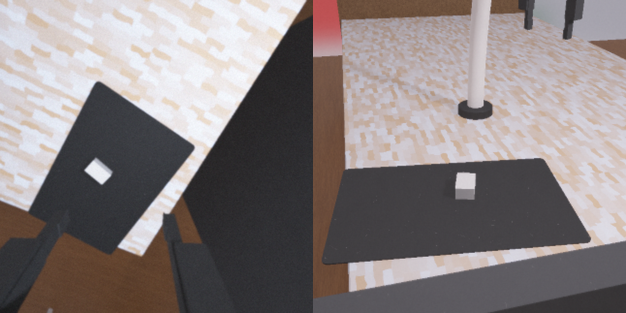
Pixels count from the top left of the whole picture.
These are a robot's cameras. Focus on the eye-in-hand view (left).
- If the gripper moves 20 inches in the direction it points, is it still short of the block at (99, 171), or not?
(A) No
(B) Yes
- (A) No
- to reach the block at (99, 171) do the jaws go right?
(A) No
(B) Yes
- (A) No
